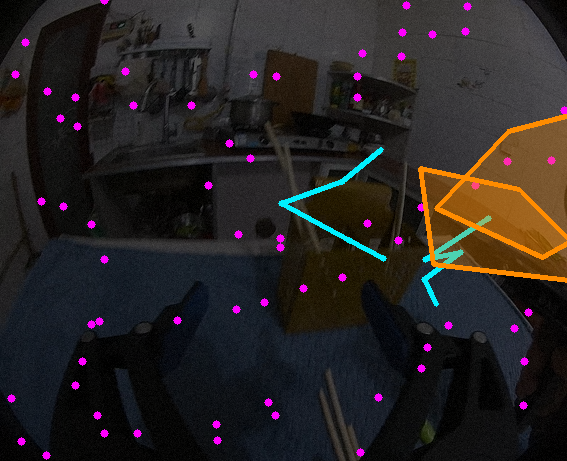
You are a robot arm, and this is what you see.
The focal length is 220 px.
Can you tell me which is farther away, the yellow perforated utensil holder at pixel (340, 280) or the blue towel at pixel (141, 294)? The blue towel
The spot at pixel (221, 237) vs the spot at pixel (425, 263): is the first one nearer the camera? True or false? False
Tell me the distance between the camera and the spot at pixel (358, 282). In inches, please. ~8.3in
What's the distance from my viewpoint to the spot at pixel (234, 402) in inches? ~6.2in
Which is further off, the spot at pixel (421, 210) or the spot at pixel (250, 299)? The spot at pixel (421, 210)
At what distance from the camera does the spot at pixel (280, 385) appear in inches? ~7.1in
